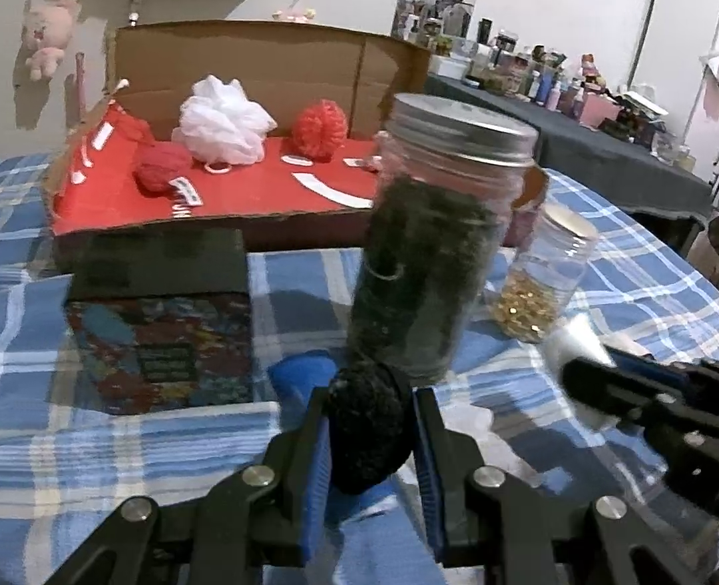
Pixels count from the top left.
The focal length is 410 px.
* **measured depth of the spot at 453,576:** 12.0 cm.
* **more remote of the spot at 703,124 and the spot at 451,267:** The spot at 703,124.
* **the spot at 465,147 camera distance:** 12.5 cm.
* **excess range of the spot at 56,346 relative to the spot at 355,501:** 3.2 cm.
